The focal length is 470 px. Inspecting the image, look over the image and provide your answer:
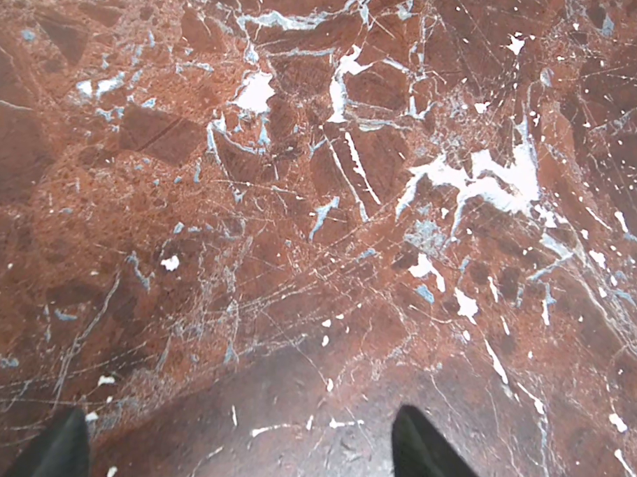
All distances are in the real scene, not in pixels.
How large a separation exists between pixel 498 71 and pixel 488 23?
28 mm

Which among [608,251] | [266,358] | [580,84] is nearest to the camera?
[266,358]

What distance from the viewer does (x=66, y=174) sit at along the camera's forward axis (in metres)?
0.161

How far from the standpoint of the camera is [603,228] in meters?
0.265

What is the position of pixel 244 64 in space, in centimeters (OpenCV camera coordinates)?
(-3.3, -7.2, 19.9)

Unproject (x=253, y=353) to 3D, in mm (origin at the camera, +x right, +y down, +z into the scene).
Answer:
(-25, 38, 179)

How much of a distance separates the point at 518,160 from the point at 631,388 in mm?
105

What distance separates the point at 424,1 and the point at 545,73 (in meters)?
0.078

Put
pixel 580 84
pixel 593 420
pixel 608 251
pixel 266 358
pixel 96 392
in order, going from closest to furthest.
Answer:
pixel 96 392
pixel 266 358
pixel 593 420
pixel 608 251
pixel 580 84

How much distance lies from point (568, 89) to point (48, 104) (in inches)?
10.54

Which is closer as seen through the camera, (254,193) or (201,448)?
(201,448)

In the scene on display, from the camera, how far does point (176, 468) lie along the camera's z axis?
0.529ft

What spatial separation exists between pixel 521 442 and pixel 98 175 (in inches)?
7.67

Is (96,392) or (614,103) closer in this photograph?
(96,392)

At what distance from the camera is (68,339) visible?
0.503ft

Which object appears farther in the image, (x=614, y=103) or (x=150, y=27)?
(x=614, y=103)

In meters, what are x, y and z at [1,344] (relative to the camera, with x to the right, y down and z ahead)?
(-0.103, 0.033, 0.144)

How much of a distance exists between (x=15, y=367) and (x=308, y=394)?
0.101 metres

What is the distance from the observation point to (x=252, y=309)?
0.595 feet

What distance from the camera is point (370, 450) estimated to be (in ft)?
0.625

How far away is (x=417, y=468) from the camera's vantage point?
0.090 metres

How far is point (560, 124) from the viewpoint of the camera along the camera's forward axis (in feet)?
0.883

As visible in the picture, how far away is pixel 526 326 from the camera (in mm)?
232
